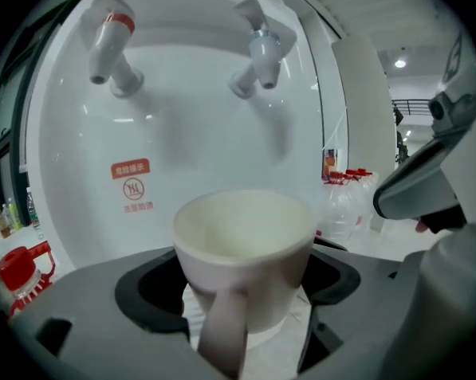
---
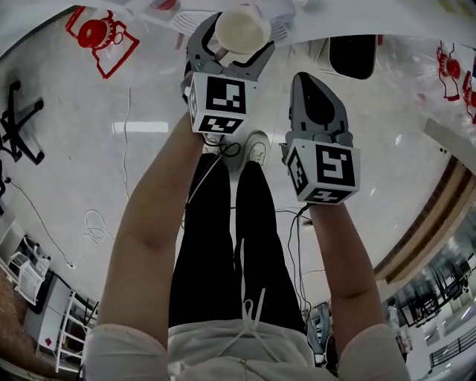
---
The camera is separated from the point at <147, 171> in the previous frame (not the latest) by 287 mm.
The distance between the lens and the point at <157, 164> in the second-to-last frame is 292 mm.
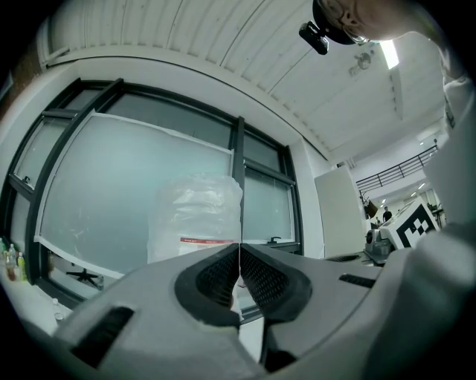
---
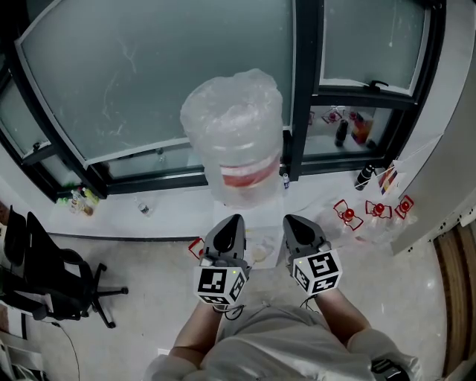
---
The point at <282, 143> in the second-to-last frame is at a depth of 1680 mm.
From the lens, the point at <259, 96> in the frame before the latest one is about 1151 mm away.
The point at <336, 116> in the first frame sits 791 mm from the camera.
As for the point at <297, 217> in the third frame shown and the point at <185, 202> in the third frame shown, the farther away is the point at <297, 217> in the third frame shown.
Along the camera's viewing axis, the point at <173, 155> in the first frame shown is 303 mm out.
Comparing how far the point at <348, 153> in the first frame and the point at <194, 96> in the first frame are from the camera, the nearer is the point at <194, 96> in the first frame.
